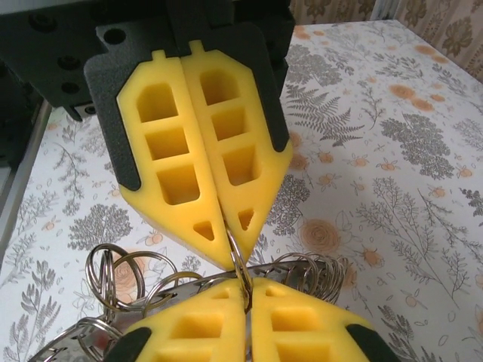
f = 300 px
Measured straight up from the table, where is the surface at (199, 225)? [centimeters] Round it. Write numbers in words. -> Nineteen centimetres
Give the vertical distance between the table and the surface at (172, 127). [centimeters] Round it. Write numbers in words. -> Twenty-one centimetres
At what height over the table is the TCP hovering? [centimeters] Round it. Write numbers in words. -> Seventeen centimetres
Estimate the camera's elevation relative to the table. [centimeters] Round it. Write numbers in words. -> Twenty-seven centimetres
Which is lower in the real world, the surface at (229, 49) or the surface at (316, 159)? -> The surface at (316, 159)
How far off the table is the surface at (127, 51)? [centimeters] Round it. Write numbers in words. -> Twenty-three centimetres
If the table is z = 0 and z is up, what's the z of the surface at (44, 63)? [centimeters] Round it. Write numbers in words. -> Twenty-two centimetres
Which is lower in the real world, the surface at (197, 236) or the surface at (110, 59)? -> The surface at (197, 236)
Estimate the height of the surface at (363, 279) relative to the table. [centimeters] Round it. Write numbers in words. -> Zero centimetres
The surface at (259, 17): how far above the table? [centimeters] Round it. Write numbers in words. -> Twenty-two centimetres
